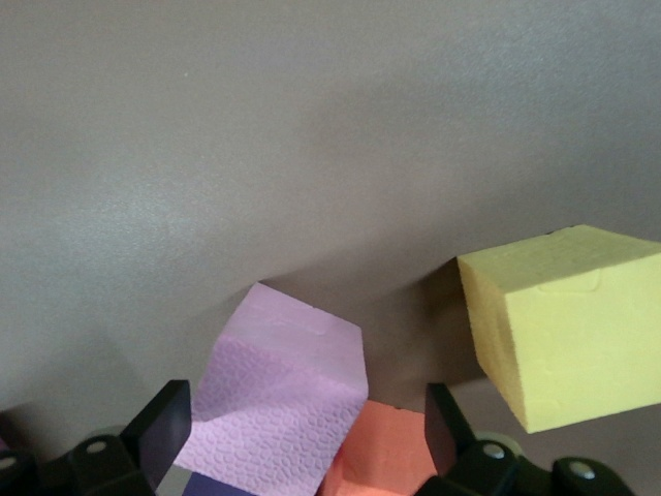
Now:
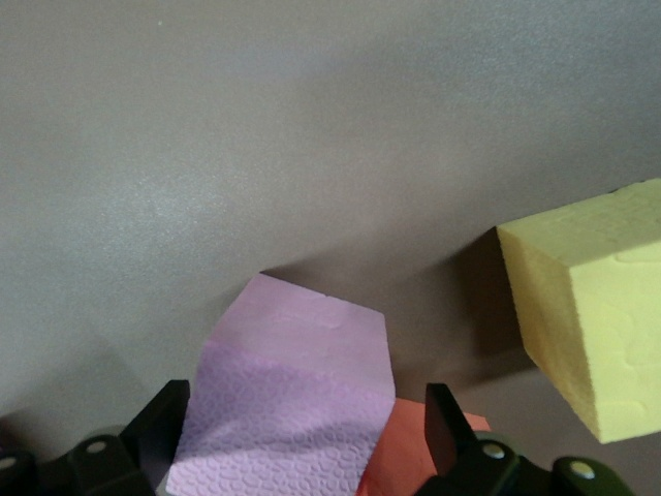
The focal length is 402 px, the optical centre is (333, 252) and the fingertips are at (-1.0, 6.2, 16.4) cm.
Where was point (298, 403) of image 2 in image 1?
[290, 392]
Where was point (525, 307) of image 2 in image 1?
[477, 324]
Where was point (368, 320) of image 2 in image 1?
[347, 331]
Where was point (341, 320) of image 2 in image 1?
[326, 329]
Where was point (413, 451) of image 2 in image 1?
[379, 439]
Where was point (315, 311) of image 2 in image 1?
[305, 319]
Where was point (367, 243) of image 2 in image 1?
[349, 265]
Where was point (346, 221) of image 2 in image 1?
[333, 246]
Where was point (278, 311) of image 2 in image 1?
[275, 316]
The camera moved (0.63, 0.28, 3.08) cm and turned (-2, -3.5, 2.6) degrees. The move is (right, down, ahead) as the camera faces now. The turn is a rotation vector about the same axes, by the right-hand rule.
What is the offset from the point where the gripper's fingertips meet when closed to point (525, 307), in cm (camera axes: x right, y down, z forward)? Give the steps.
Match in image 1: (477, 324)
Lens distortion: small
With the camera's turn undone = (477, 324) rotated by (2, 3.5, -2.6) degrees = (507, 304)
Shift in x = 507 - 525 = -18 px
Pixels from centre = 507 - 333 = 174 px
Depth = (focal length · move right - pixels from centre · move ahead) / shift = (402 · 0.63 - 174 · 3.08) / (-18) = (253.26 - 535.92) / (-18) = -282.66 / (-18) = 15.7 cm
Right of the camera = (x - centre x) · depth / focal length = (525 - 333) · 15.7 / 402 = 7.5 cm
Down from the camera = (y - centre y) · depth / focal length = (307 - 252) · 15.7 / 402 = 2.1 cm
From the fingertips = (right, down, depth) - fingertips = (7.5, 2.1, 15.7) - (-1.0, 6.2, 16.4) = (8.5, -4.1, -0.7) cm
Between the fingers? no
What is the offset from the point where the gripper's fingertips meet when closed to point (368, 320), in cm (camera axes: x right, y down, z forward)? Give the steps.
Match in image 1: (347, 331)
Lens distortion: small
With the camera's turn undone = (347, 331) rotated by (2, 3.5, -2.6) degrees = (375, 316)
Shift in x = 375 - 368 = 7 px, too small to triangulate
Estimated depth ≈ 16.5 cm
Right of the camera = (x - centre x) · depth / focal length = (368 - 333) · 16.5 / 402 = 1.4 cm
Down from the camera = (y - centre y) · depth / focal length = (320 - 252) · 16.5 / 402 = 2.8 cm
From the fingertips = (right, down, depth) - fingertips = (1.4, 2.8, 16.5) - (-1.0, 6.2, 16.4) = (2.4, -3.4, 0.1) cm
Between the fingers? no
